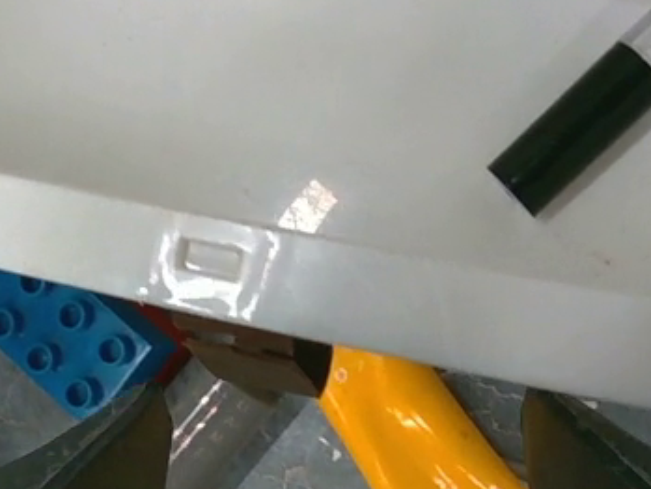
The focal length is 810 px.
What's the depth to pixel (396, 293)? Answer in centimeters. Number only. 10.9
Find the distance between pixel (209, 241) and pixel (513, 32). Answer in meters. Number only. 0.087
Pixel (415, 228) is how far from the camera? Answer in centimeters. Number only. 16.9
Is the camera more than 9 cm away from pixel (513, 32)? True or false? true
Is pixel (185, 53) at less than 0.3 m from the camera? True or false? true
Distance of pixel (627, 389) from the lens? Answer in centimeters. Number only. 10.3
